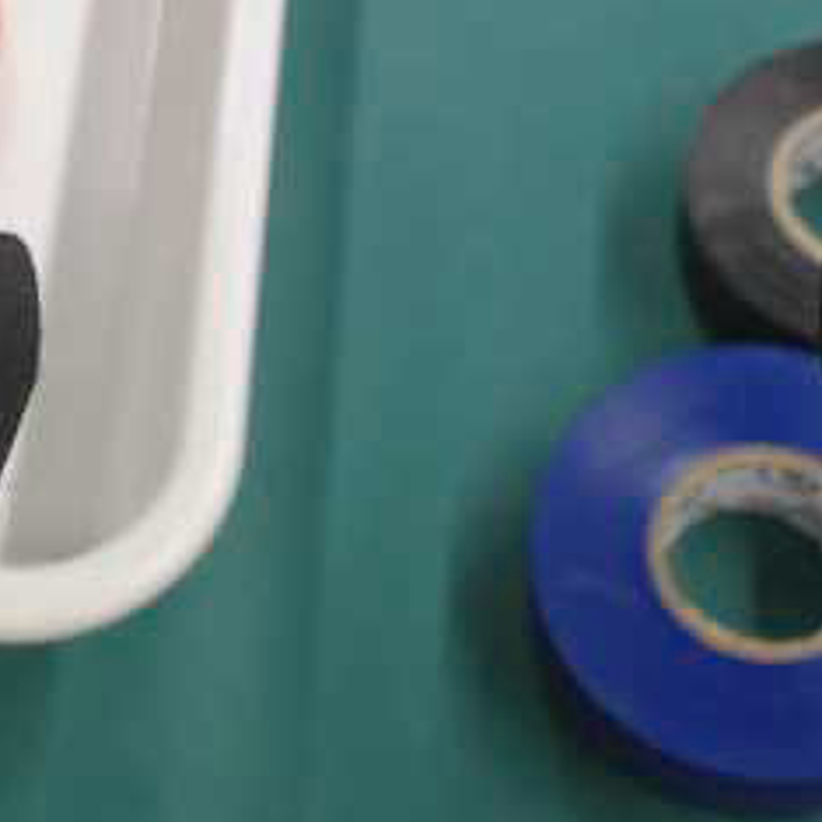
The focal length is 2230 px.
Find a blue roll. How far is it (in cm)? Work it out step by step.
Location: (743, 722)
Edge pixels: (643, 376), (781, 809)
Size in the image = sqrt((781 - 643)^2 + (809 - 376)^2) = 454 px
Physical size ≈ 7.4 cm
Distance from the camera = focal length * physical size / size in the image = 2230 * 7.4 / 454 = 36.3 cm
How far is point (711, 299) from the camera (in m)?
0.397
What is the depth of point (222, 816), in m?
0.353
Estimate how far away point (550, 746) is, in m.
0.360
